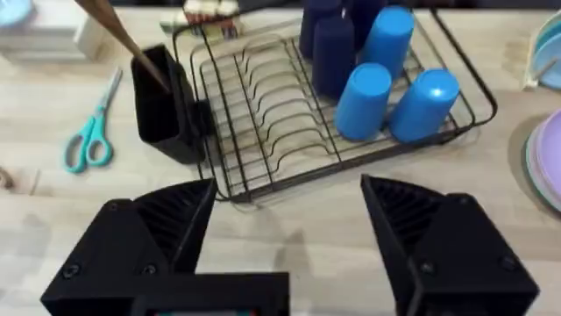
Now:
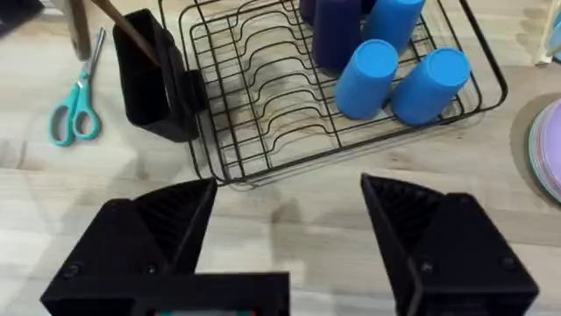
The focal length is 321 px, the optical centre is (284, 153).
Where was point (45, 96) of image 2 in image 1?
[62, 128]
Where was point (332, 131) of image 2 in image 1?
[333, 151]
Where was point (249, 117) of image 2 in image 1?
[254, 141]
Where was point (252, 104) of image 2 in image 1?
[257, 130]
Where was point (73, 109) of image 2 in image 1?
[87, 138]
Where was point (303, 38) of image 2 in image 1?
[304, 71]
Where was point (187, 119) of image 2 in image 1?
[195, 140]
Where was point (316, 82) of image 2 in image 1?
[316, 108]
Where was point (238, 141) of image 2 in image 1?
[244, 163]
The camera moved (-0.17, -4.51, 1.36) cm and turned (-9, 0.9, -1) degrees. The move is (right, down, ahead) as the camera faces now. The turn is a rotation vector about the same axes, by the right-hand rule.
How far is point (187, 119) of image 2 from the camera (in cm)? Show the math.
Match in image 1: (195, 140)
Lens distortion: small
Without the rotation = (195, 140) rotated by (9, -0.9, 1) degrees = (188, 87)
Shift in y = 87 − 119 = -32 px
Pixels from centre = 87 − 153 = -66 px
Depth = (focal length × move down − pixels from centre × move ahead) / shift = (321 × (-4.51) − (-66) × 1.36) / (-32) = (-1447.71 − (-89.76)) / (-32) = -1357.95 / (-32) = 42.4 cm
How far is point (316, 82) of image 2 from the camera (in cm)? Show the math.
Match in image 1: (316, 108)
Lens distortion: small
Without the rotation = (316, 108) rotated by (9, -0.9, 1) degrees = (313, 56)
Shift in y = 56 − 82 = -26 px
Pixels from centre = 56 − 153 = -97 px
Depth = (focal length × move down − pixels from centre × move ahead) / shift = (321 × (-4.51) − (-97) × 1.36) / (-26) = (-1447.71 − (-131.92)) / (-26) = -1315.79 / (-26) = 50.6 cm
